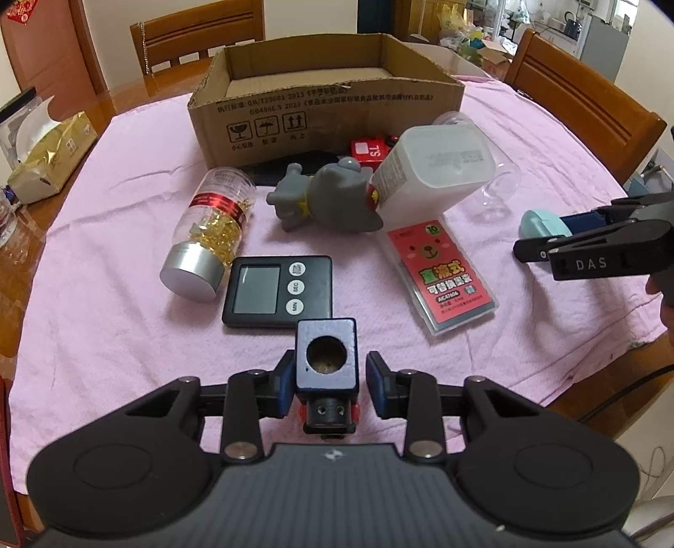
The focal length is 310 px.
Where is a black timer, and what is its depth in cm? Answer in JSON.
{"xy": [279, 290], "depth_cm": 19.3}
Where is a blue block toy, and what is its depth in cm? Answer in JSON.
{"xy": [326, 358], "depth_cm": 13.5}
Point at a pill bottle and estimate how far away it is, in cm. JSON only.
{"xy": [210, 235], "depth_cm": 18.1}
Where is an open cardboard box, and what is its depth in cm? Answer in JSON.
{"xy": [329, 110], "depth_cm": 23.8}
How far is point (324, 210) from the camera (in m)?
0.199
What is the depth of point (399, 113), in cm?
25.0
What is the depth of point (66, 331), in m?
0.178
